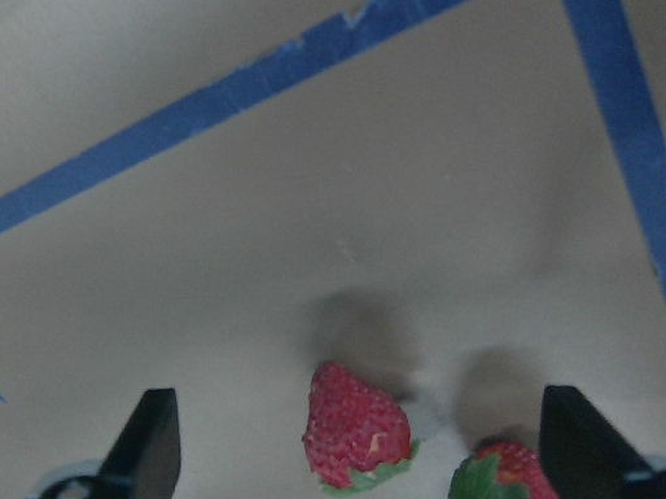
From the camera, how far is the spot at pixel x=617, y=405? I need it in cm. 16.4 cm
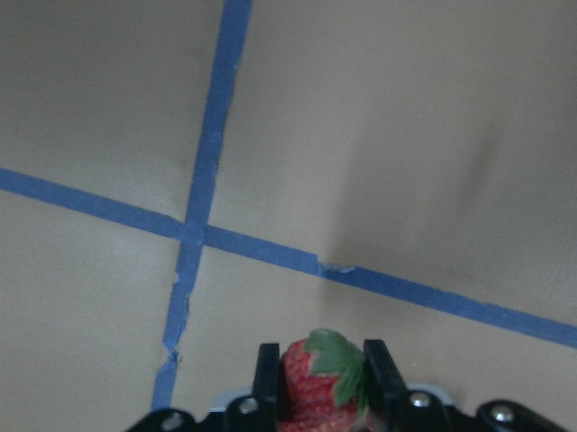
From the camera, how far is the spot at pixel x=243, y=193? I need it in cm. 17.2 cm
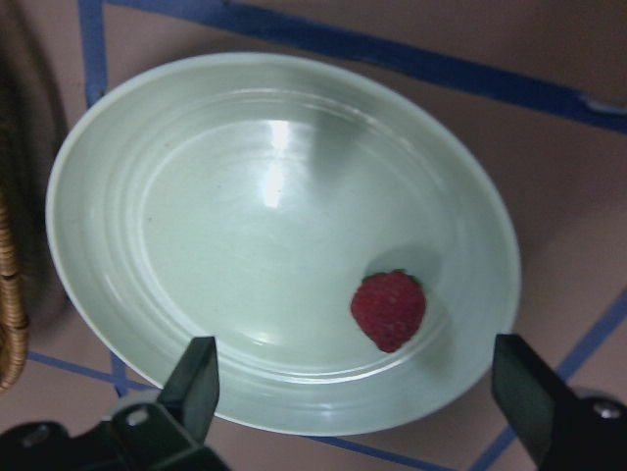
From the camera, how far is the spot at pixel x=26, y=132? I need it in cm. 19.8 cm
